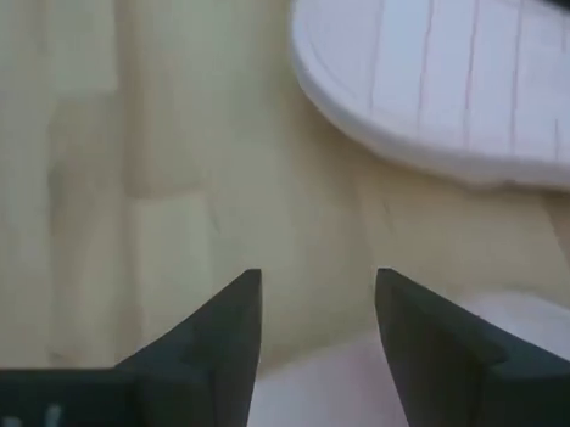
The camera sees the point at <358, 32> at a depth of 7.5 inches.
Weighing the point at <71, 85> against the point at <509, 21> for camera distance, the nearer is the point at <509, 21>.
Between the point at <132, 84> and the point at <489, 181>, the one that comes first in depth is the point at <489, 181>.
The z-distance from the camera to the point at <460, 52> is 7.4 inches.
